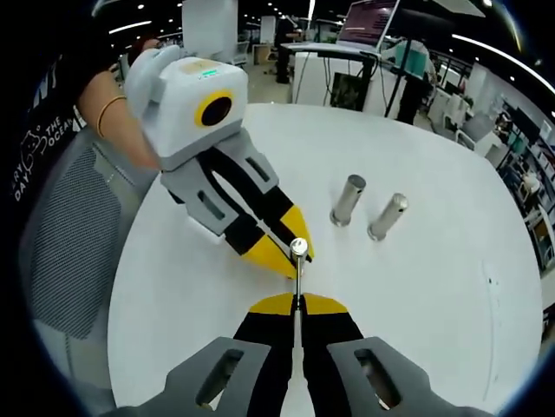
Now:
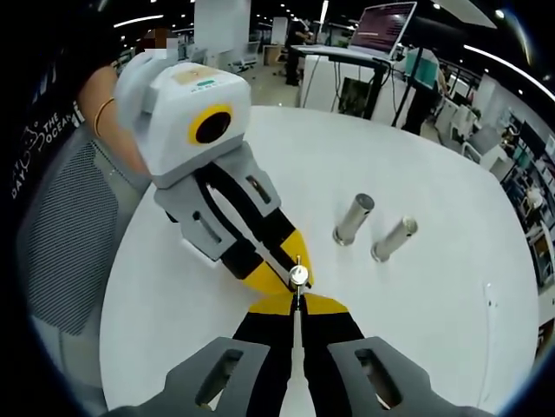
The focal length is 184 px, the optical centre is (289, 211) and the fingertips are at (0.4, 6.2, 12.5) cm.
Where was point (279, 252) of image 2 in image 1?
[279, 226]
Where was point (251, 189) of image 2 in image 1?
[251, 170]
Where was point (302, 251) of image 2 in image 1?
[301, 226]
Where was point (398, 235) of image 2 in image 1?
[391, 211]
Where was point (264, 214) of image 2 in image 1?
[264, 191]
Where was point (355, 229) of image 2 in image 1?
[350, 209]
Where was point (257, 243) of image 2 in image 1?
[258, 220]
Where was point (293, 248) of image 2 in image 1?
[292, 223]
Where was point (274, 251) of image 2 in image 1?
[274, 227]
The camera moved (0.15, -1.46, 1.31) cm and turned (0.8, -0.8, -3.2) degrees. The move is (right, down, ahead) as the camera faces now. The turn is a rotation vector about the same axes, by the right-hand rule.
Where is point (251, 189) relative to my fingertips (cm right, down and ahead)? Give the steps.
Match in image 1: (251, 170)
Lens distortion: too large to triangulate
Estimated depth ≈ 13.5 cm
Right of the camera = (x - centre x) * depth / focal length = (251 - 289) * 13.5 / 184 = -2.8 cm
Down from the camera = (y - centre y) * depth / focal length = (189 - 211) * 13.5 / 184 = -1.6 cm
Offset = (right, down, depth) - fingertips = (-2.8, -1.6, 13.5) - (0.4, 6.2, 12.5) = (-3.2, -7.8, 1.0) cm
If I closed now, would that point be between the fingertips? no
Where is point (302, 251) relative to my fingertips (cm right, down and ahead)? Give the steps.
Match in image 1: (301, 226)
Lens distortion: small
Without the rotation = (301, 226) rotated by (-0.8, 0.8, 3.2) degrees = (303, 229)
Shift in y = 229 - 251 = -22 px
Pixels from centre = 229 - 211 = 18 px
Depth = (focal length * move down - pixels from centre * move ahead) / shift = (184 * (-1.46) - 18 * 1.31) / (-22) = (-268.64 - 23.58) / (-22) = -292.22 / (-22) = 13.3 cm
Right of the camera = (x - centre x) * depth / focal length = (302 - 289) * 13.3 / 184 = 0.9 cm
Down from the camera = (y - centre y) * depth / focal length = (251 - 211) * 13.3 / 184 = 2.9 cm
Offset = (right, down, depth) - fingertips = (0.9, 2.9, 13.3) - (0.4, 6.2, 12.5) = (0.5, -3.3, 0.8) cm
If I closed now, would that point be between the fingertips? no
